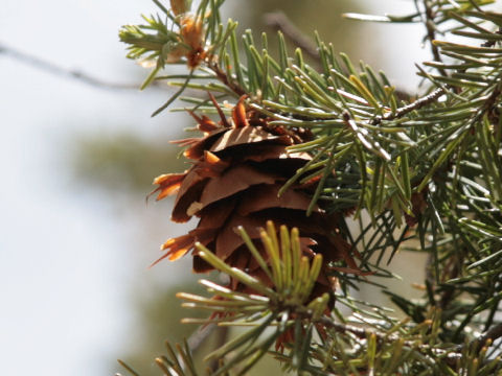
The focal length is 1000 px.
What depth would a depth sensor at the camera report for the twig located at [411, 107]? Answer: ~22.1 cm.
the depth at the bare twig located at [291, 32]? Answer: ~35.2 cm.
Tell me the distance between the brown pine cone located at [247, 195] and the twig located at [411, 107]. Answer: ~4.5 cm.
What distance is the brown pine cone located at [247, 195] from the camera at? Answer: ~23.7 cm.
I need to know: is pixel [305, 184] over 50 cm from the camera? Write 1 for yes and 0 for no. Answer: 0
What's the 3D distance the bare twig located at [291, 32] to pixel [215, 125]? Answer: ~11.1 cm.
